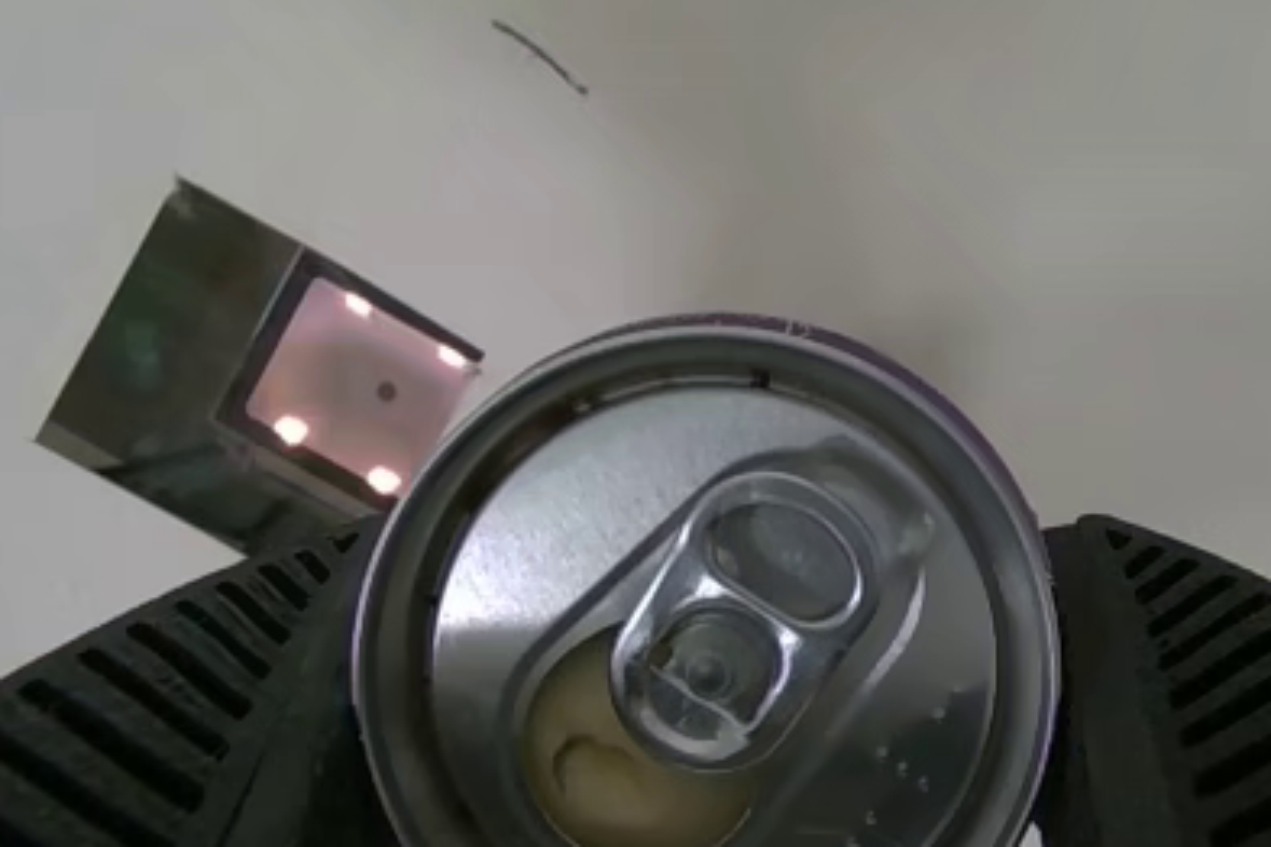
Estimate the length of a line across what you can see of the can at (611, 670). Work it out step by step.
Physical size ≈ 5.2 cm
Edge pixels: (354, 670), (1059, 670)
Size in the image = 1059 − 354 = 705 px
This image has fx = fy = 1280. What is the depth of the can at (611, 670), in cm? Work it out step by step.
Distance from the camera = focal length × physical size / size in the image = 1280 × 5.2 / 705 = 9.4 cm
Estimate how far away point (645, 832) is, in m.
0.10
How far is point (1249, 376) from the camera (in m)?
0.25
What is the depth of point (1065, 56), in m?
0.25
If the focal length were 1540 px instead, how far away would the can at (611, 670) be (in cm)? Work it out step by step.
Distance from the camera = focal length × physical size / size in the image = 1540 × 5.2 / 705 = 11.4 cm
